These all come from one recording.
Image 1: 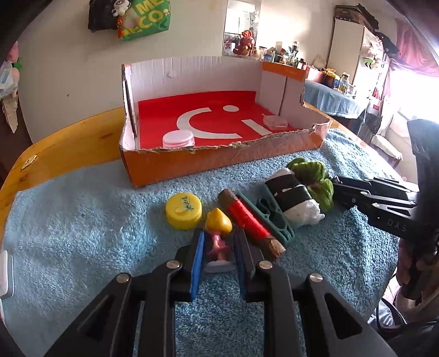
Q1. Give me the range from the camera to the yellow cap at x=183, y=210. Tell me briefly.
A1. About 125 mm from the camera.

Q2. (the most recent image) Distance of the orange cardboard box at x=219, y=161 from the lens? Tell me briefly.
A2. About 169 mm.

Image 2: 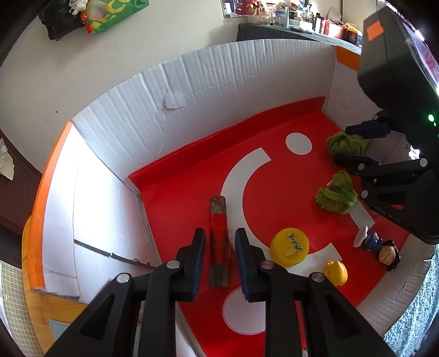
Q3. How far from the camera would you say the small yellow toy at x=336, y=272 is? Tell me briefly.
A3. I'd say 91 mm.

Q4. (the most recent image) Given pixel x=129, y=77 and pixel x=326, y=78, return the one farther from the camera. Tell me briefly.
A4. Pixel x=326, y=78 lies farther out.

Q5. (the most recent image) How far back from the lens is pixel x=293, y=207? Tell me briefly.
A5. Its depth is about 131 mm.

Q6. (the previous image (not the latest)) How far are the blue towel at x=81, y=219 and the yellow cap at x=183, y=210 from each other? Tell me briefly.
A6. It comes to 106 mm.

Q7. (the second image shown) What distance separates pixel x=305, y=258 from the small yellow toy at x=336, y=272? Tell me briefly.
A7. It comes to 28 mm.

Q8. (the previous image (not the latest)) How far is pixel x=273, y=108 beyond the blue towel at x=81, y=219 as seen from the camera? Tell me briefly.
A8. I'd say 189 mm.

